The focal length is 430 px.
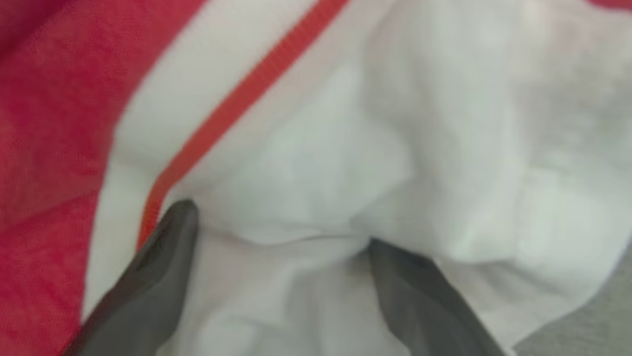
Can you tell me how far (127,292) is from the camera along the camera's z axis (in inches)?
2.93

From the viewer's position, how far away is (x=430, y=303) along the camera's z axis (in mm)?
81

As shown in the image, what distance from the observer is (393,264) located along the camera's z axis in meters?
0.090

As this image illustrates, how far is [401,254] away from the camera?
0.301 feet
